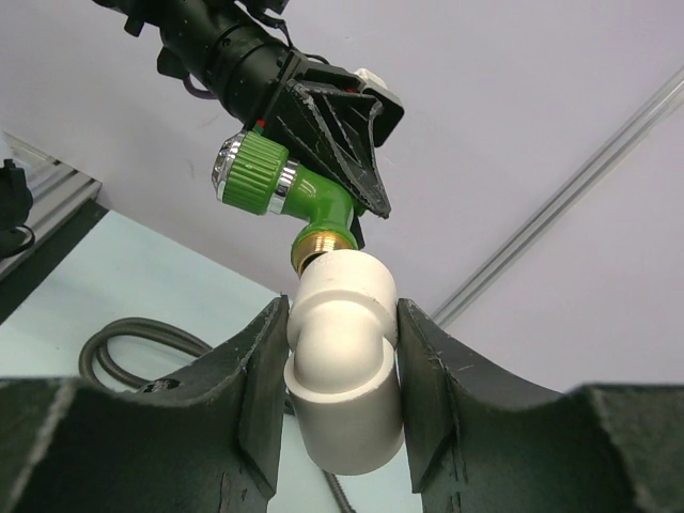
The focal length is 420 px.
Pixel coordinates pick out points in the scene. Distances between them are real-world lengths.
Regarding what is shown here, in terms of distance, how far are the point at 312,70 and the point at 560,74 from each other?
60.7cm

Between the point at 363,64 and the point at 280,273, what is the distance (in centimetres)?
42.4

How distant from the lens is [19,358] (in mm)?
445

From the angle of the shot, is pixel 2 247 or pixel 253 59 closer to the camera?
pixel 253 59

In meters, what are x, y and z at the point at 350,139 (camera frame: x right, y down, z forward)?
(0.002, -0.074, 0.259)

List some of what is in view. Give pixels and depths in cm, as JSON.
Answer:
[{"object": "elbow", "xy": [342, 354], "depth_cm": 12.0}]

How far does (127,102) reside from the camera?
0.673 m

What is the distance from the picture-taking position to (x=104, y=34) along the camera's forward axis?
0.621 m

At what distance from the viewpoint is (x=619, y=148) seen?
72.9 centimetres

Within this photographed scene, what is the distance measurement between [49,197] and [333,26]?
0.510 m

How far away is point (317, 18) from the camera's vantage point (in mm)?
625

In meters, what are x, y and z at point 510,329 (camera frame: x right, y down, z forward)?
(0.304, 0.131, 0.773)

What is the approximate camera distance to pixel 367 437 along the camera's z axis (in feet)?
0.408

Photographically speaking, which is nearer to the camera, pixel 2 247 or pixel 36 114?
pixel 2 247

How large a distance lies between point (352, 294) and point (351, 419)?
3.7 cm

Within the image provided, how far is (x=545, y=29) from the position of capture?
649 millimetres

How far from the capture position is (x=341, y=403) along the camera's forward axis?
117 millimetres
